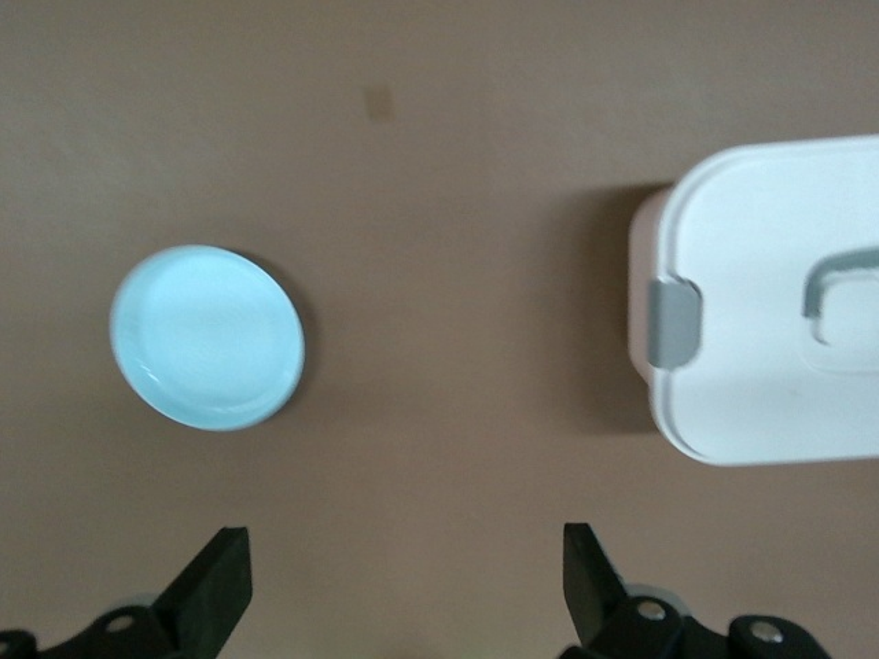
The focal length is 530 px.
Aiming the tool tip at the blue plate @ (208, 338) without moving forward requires 23.0 centimeters to the left and 2.6 centimeters up.
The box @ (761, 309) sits 37.9 centimeters from the camera.
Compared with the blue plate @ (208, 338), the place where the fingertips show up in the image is lower.
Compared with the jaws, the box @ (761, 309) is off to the right.
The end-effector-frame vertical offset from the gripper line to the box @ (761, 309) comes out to 6.2 centimeters up.
